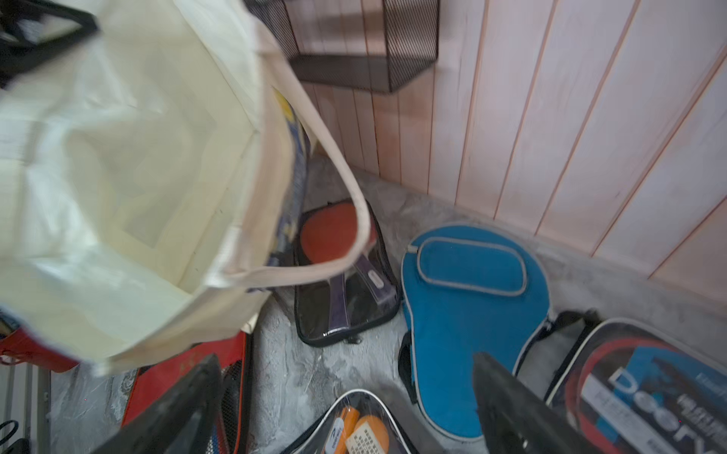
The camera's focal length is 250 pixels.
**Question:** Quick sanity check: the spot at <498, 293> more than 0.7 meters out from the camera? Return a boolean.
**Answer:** false

